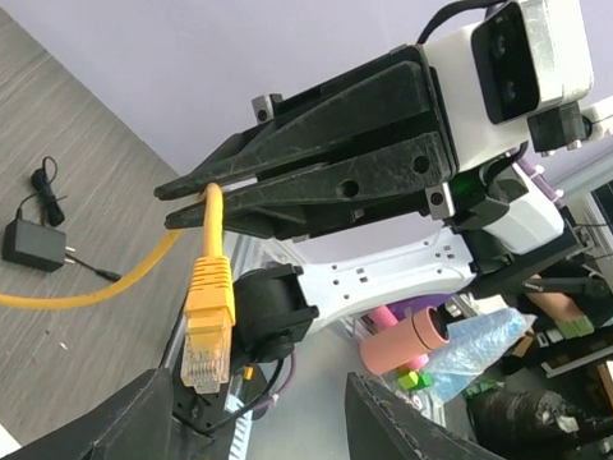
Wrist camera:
teleop check: sideways distance from claw to the plug at pixel column 33, row 243? Roughly is fine. left 208 mm
If the hand keeps moving straight where it points, how far until the fingertips are level with the plug at pixel column 33, row 243? Roughly is fine. 288 mm
